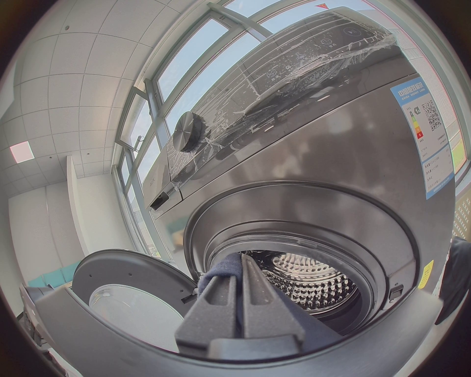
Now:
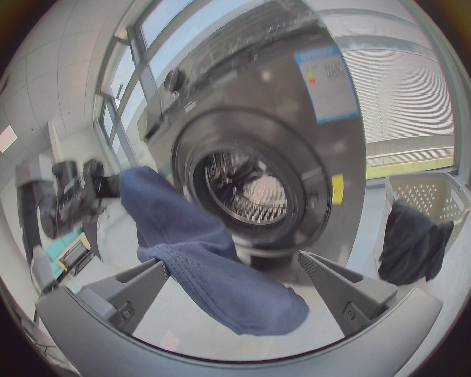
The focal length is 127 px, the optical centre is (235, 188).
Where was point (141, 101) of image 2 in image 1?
[157, 155]
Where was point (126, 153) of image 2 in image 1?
[139, 205]
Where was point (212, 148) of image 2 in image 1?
[252, 244]
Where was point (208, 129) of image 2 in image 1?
[245, 213]
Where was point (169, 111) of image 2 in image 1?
[182, 178]
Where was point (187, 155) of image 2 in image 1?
[207, 242]
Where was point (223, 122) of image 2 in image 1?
[276, 205]
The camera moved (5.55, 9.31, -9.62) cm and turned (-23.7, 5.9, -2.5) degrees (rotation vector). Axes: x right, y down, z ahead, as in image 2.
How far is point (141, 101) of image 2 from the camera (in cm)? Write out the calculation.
In image 1: (157, 155)
Lens distortion: too large to triangulate
Depth by eye ≈ 131.8 cm
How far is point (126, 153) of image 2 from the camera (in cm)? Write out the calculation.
In image 1: (139, 205)
Lens distortion: too large to triangulate
Depth by eye ≈ 198.8 cm
